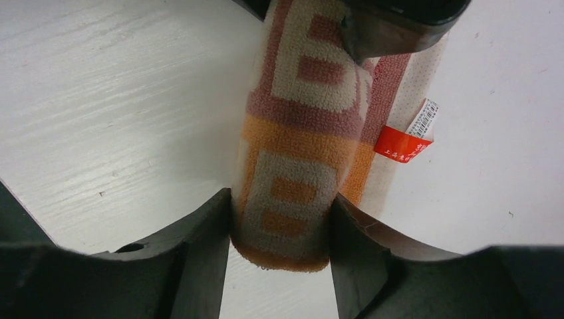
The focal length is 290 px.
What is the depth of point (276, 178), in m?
0.112
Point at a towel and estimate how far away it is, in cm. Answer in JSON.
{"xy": [324, 102], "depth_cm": 10.4}
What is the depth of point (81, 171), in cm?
13.9
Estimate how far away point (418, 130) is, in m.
0.157
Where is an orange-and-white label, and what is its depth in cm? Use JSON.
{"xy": [400, 145], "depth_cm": 15.1}
